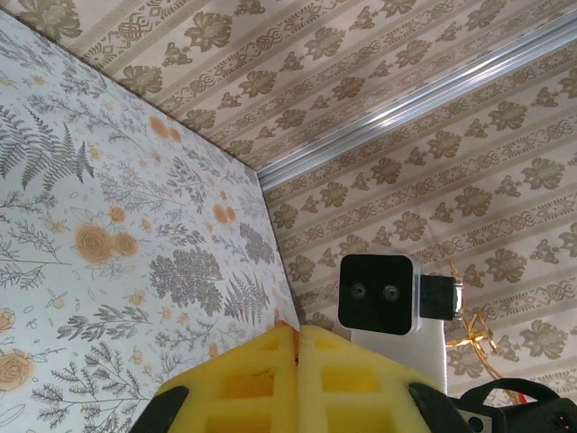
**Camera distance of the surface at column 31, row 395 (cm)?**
27.2 centimetres, roughly.

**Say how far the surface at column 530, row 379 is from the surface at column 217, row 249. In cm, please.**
I get 60.0 centimetres.

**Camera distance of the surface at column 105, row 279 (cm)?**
The camera is 37.4 centimetres from the surface at column 105, row 279.

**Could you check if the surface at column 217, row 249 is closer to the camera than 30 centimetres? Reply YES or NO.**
NO

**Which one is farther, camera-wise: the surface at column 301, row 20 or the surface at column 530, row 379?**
Probably the surface at column 530, row 379.

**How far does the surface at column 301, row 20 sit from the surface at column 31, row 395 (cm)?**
Somewhere around 56.1 centimetres.

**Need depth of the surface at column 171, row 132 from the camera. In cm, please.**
Roughly 61.0 centimetres.

